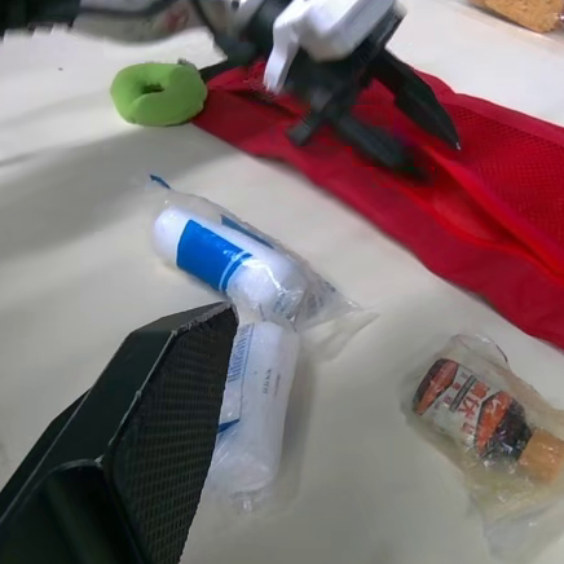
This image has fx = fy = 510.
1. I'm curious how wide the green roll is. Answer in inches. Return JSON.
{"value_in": 1.7}
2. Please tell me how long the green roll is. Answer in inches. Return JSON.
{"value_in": 2.6}
